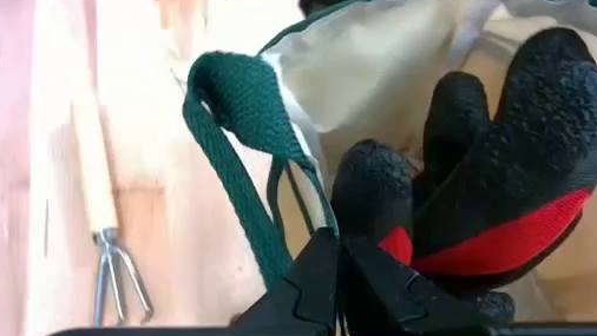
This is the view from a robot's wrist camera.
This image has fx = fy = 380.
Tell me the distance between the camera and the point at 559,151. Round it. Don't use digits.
Ten centimetres
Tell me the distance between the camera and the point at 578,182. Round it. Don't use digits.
Ten centimetres
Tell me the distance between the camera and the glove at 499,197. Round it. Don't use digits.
Eleven centimetres
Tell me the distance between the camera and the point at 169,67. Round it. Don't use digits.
Twenty-nine centimetres
